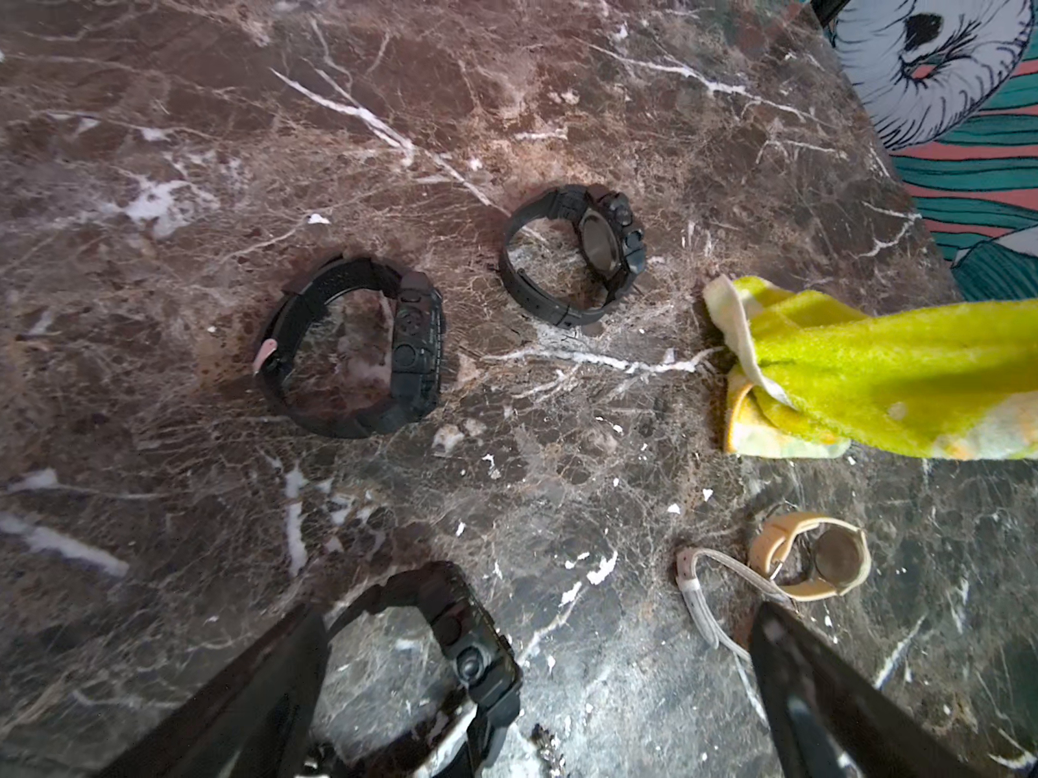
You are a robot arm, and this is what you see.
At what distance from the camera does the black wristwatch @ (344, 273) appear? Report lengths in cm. Maybe 19.4 cm.
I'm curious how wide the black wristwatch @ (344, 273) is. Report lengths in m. Somewhere near 0.072 m.
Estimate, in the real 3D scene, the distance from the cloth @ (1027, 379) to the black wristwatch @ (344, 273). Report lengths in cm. Roughly 33.6 cm in a straight line.
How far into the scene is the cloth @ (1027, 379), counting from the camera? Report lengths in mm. 219 mm from the camera.
